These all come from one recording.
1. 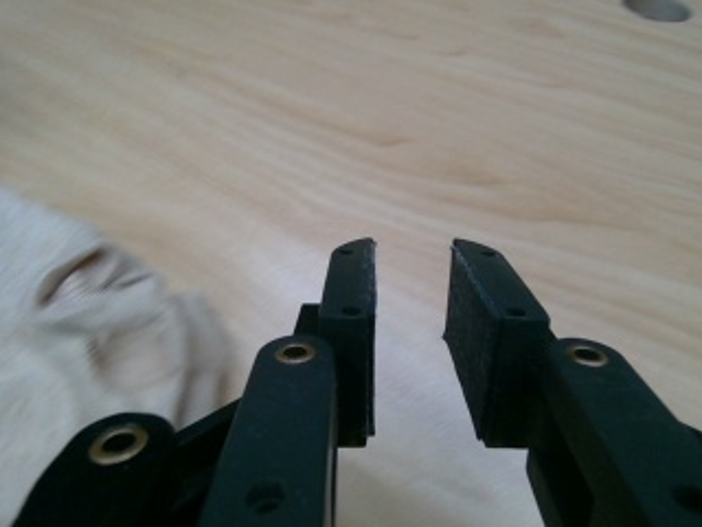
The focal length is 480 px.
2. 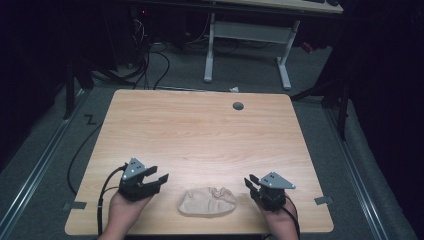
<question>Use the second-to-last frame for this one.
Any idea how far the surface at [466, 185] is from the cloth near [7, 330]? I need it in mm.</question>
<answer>184 mm.</answer>
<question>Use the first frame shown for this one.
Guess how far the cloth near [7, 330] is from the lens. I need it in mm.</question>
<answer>161 mm.</answer>
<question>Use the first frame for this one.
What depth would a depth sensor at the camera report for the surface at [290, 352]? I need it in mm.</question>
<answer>72 mm.</answer>
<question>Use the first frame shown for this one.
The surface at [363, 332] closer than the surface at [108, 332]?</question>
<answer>Yes.</answer>
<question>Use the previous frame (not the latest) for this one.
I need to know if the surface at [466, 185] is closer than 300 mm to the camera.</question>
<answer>Yes.</answer>
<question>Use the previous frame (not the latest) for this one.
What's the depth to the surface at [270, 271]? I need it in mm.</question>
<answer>185 mm.</answer>
